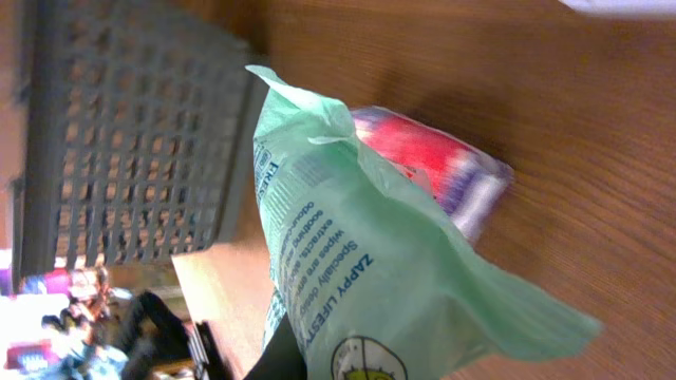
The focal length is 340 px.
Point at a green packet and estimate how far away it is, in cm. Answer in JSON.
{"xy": [405, 307], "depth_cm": 7.0}
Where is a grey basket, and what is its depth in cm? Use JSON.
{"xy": [144, 94], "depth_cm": 41.7}
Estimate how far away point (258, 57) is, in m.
0.514
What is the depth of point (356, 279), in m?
0.075
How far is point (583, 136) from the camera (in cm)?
19.7
